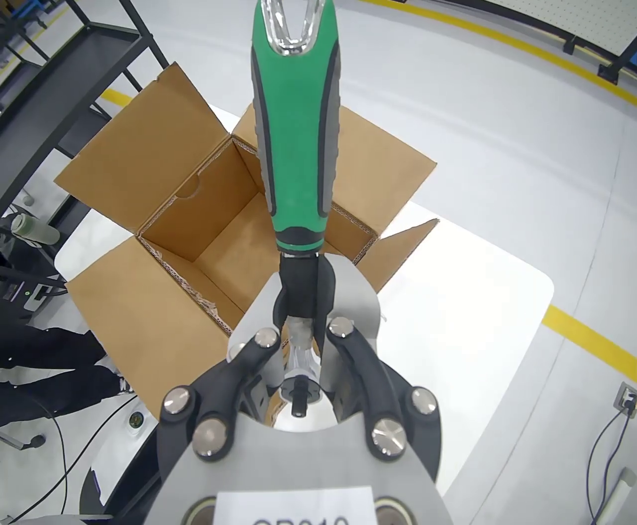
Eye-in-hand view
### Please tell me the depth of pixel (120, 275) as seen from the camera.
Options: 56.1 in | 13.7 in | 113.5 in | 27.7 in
13.7 in

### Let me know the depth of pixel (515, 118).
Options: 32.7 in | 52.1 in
52.1 in

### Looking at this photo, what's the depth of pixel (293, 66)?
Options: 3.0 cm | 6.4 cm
6.4 cm

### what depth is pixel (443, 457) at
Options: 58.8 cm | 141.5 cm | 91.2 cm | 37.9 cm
37.9 cm

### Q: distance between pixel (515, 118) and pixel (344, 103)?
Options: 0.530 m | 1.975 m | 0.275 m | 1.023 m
1.023 m

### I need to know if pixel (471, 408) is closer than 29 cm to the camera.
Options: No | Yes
No

